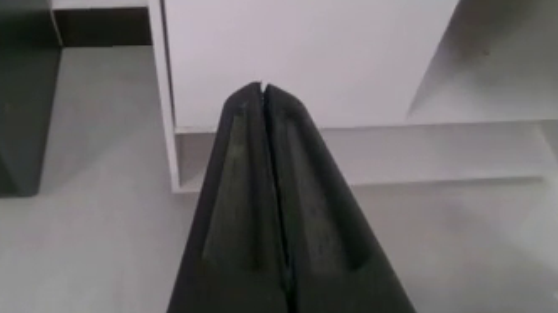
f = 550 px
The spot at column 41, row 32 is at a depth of 605 millimeters.
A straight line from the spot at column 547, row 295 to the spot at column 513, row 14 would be 299 millimeters long.
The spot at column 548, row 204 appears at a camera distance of 655 millimeters.
